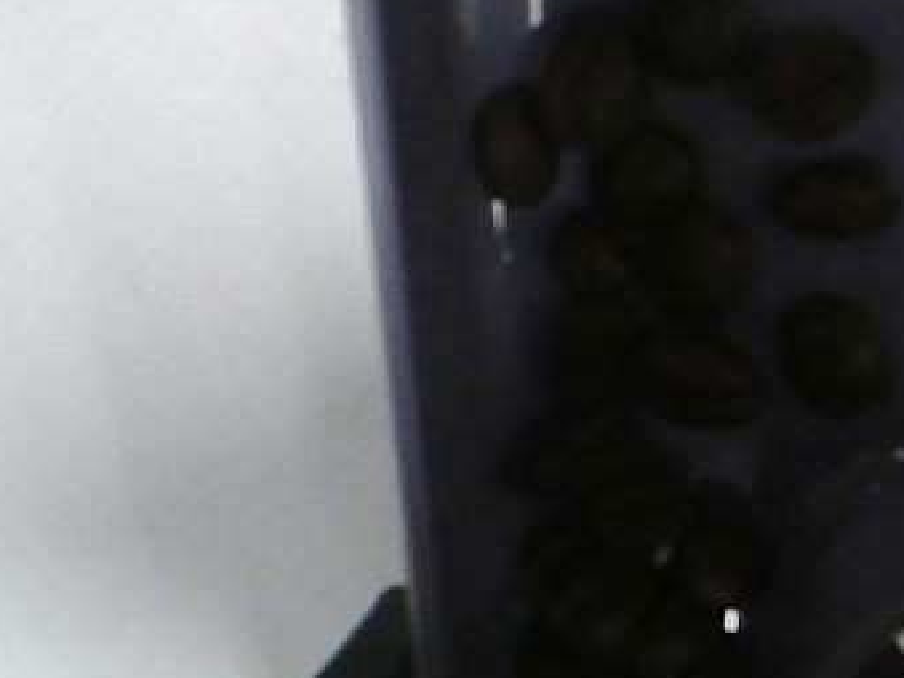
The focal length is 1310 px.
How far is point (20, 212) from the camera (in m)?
0.12
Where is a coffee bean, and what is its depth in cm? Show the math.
Location: (833, 359)
Edge pixels: (810, 296), (853, 411)
Size in the image = √((853 - 810)² + (411 - 296)²) = 123 px
True size ≈ 1.1 cm
Depth = focal length · true size / size in the image = 1310 · 1.1 / 123 = 11.7 cm
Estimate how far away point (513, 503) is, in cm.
11.9
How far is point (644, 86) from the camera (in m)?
0.11
